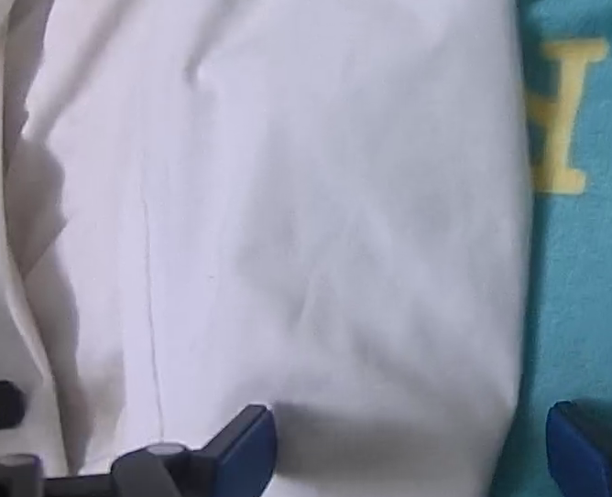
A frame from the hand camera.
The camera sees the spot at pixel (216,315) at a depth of 7.3 in.
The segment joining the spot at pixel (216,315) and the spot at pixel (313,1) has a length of 3.7 in.
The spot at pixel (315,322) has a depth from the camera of 6.8 in.
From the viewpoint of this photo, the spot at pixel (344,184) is 6.9 in away.
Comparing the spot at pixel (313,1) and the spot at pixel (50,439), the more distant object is the spot at pixel (50,439).
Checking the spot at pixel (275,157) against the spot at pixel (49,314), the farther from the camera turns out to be the spot at pixel (49,314).
